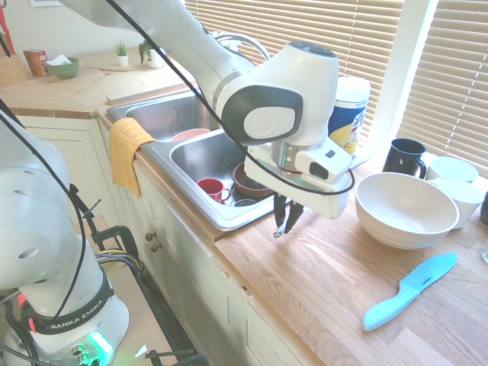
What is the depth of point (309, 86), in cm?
39.1
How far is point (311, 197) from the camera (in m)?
0.500
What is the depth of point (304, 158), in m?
0.449
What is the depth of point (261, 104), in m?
0.367
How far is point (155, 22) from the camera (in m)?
0.367
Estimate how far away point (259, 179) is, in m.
0.566
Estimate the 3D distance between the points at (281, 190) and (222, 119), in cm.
20.2
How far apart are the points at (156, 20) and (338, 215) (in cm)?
37.7
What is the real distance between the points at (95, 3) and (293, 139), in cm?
28.6
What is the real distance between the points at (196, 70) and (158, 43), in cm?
6.5
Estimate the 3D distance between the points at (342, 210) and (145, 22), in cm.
38.3
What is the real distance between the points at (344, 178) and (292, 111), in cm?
15.1
